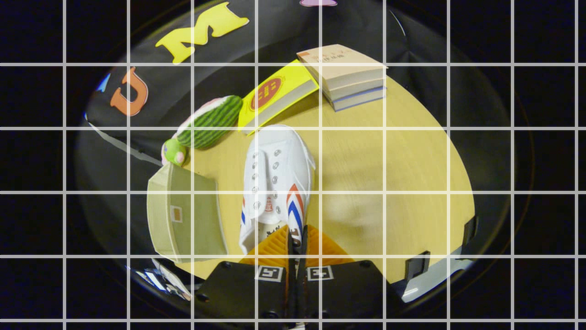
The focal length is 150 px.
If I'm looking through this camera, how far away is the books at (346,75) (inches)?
9.6 inches
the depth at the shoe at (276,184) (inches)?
5.9 inches
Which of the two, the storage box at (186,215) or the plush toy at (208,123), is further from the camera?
the plush toy
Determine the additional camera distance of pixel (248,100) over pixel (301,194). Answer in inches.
11.7 inches
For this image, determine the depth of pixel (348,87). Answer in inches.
10.9 inches
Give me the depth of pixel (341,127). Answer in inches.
13.5 inches
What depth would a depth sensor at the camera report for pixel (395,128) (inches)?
11.4 inches
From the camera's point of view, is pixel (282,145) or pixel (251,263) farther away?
pixel (282,145)
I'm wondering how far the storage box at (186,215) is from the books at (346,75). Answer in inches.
19.6 inches
